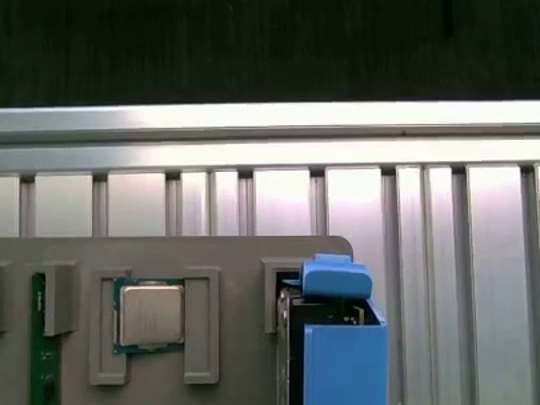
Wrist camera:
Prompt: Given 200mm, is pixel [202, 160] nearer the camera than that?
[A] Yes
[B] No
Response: B

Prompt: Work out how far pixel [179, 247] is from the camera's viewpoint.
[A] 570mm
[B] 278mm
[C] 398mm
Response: B

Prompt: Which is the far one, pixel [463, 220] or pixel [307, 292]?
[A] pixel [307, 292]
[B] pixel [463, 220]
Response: B

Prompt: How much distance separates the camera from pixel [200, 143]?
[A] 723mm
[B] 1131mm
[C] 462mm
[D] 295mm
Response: D

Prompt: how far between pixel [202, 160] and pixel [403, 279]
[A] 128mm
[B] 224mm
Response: A

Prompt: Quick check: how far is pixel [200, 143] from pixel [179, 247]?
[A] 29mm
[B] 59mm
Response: B

